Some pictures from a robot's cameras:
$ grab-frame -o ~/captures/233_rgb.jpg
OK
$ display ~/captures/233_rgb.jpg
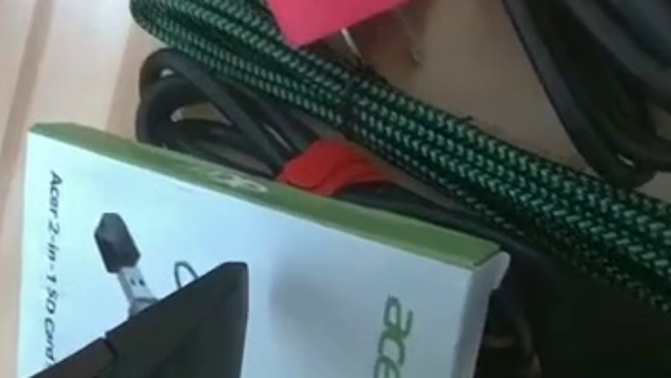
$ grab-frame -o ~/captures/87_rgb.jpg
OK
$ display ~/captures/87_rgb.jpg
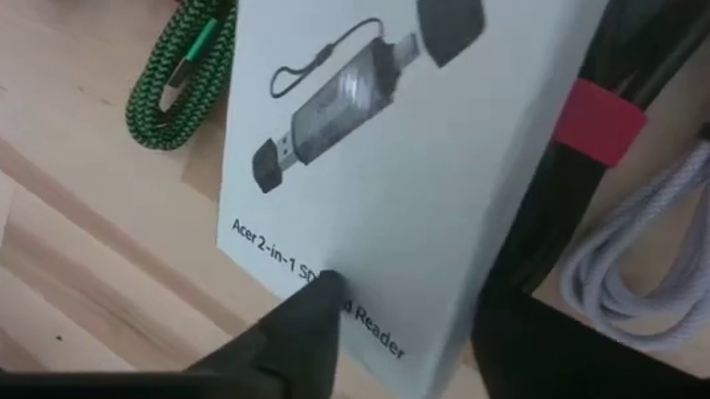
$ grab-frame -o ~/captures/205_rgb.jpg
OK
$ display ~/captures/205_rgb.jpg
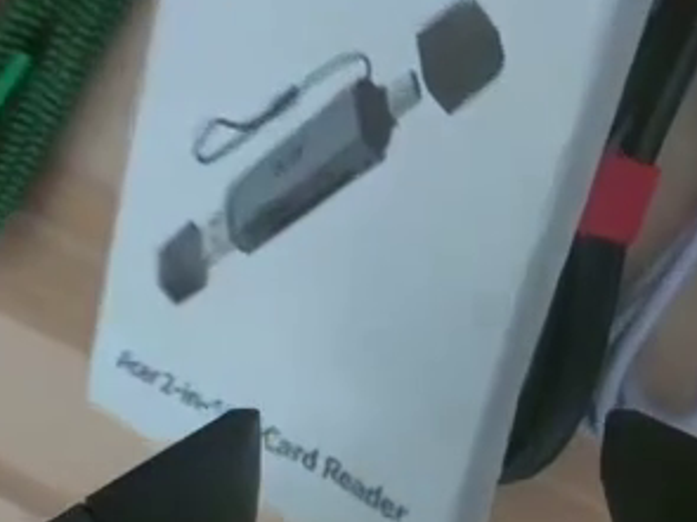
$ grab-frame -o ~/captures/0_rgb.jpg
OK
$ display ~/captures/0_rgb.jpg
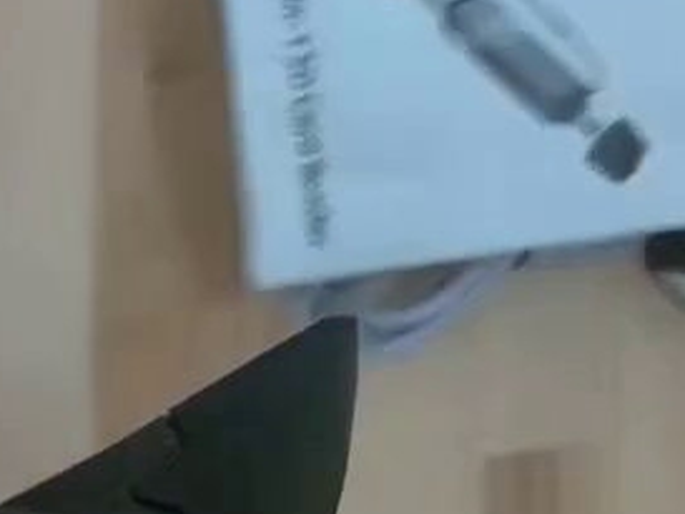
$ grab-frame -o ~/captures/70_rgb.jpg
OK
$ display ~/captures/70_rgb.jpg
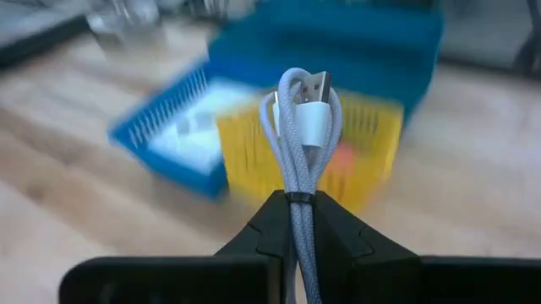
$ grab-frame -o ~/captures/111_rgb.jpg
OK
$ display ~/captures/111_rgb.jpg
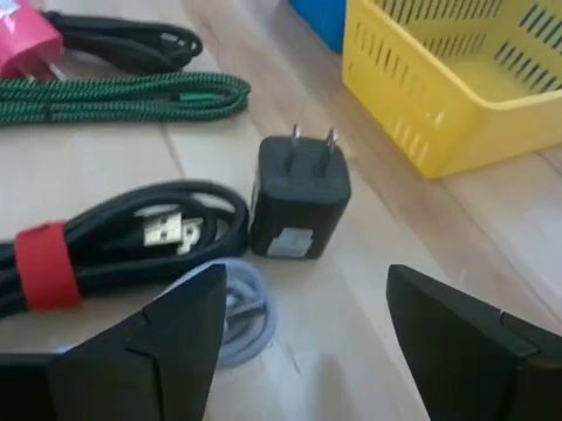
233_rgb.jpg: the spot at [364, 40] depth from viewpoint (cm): 14.9
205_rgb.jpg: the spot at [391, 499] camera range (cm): 12.0
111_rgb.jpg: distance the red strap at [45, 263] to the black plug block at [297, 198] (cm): 8.3
